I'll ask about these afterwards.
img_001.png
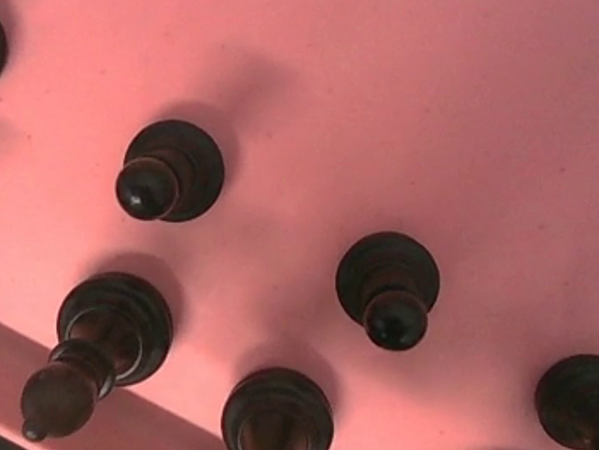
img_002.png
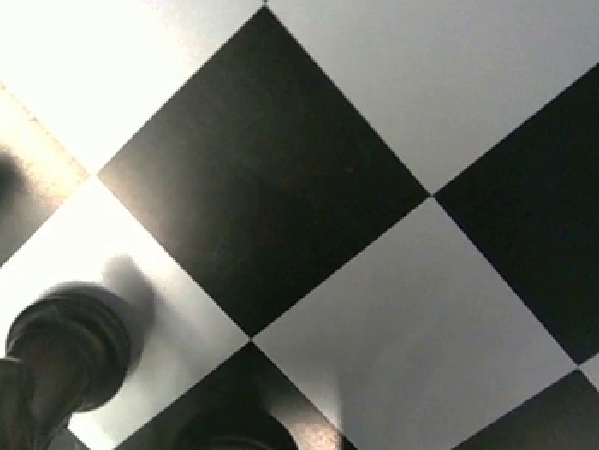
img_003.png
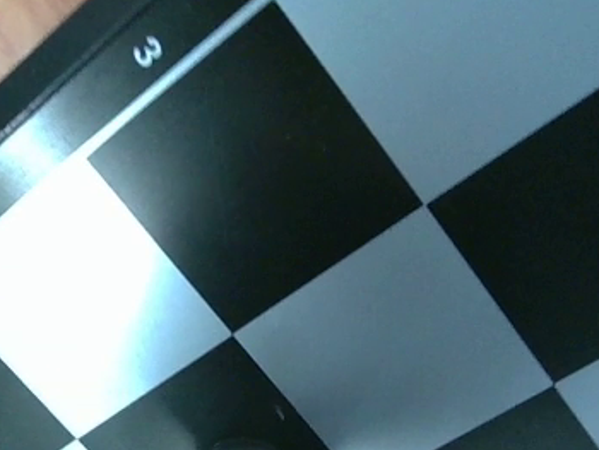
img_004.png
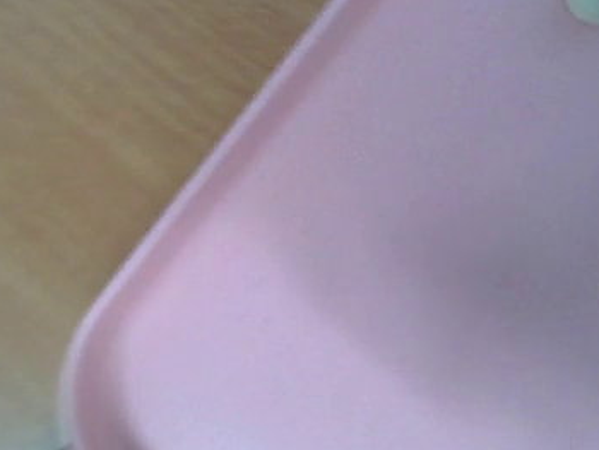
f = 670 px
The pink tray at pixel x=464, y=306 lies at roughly 6 inches from the camera.
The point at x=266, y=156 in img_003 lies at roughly 3 inches from the camera.
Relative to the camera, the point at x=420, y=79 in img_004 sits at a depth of 6 inches.
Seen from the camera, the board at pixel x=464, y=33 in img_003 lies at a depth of 3 inches.
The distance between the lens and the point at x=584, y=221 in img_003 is 3 inches.
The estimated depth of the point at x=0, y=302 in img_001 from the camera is 4 inches.
